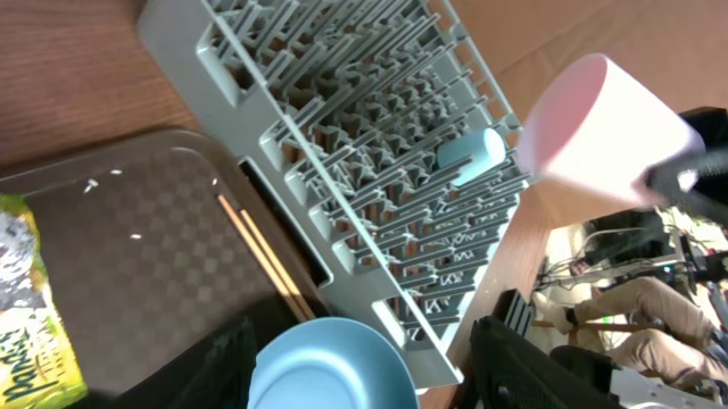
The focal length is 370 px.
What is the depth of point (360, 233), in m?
0.326
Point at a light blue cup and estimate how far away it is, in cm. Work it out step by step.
Pixel: (481, 143)
Endpoints: (462, 136), (481, 174)
Span in the image = √((481 - 462)² + (174 - 136)²) = 42 px
Physical span ≈ 6.4 cm
Distance from the camera = focal length × physical span / span in the image = 370 × 6.4 / 42 = 56.4 cm
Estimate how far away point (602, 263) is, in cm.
302.7
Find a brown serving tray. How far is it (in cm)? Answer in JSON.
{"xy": [157, 276], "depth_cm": 29.4}
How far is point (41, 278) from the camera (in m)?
0.239
